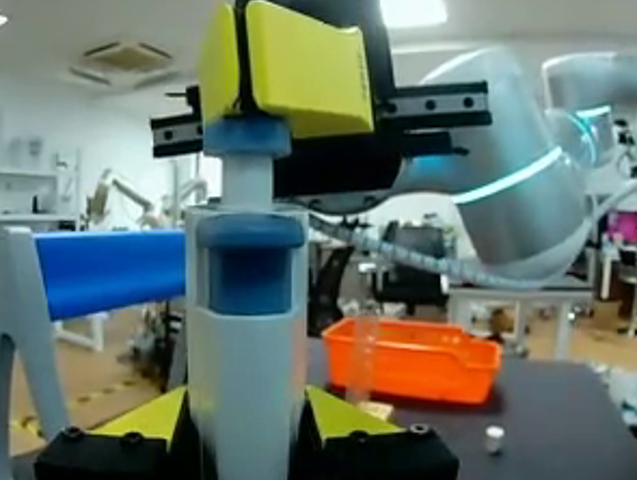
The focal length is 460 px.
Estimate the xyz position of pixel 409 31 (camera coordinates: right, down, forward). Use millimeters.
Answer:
(846, -1794, 3681)

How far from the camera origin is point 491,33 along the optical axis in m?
3.56

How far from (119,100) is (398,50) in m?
3.52

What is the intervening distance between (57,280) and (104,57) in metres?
4.44

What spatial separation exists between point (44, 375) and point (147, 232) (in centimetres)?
18.2

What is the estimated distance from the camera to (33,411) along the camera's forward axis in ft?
6.26

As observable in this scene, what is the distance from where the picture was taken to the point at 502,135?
12.07 inches

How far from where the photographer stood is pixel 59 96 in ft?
14.95

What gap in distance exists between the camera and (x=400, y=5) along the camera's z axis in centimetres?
307.9

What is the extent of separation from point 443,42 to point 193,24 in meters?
2.20

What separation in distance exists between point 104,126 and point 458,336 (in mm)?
5555

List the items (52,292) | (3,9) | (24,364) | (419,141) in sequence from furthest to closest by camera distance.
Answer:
(3,9), (52,292), (24,364), (419,141)

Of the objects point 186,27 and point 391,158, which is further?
point 186,27

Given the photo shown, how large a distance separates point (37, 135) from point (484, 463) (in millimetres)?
5270

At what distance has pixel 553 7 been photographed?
289.8 centimetres

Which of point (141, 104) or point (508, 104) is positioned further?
point (141, 104)

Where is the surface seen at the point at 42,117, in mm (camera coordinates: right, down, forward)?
(-3076, -1379, 4362)

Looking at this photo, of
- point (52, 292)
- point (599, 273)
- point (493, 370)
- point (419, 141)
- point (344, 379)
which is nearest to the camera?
point (419, 141)

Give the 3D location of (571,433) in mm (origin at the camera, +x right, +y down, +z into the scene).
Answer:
(364, 268, 534)

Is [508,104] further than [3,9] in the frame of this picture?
No

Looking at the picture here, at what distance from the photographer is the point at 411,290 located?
320.2cm

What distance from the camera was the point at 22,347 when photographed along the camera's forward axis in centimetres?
26.6

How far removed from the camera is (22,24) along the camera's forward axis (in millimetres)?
2912
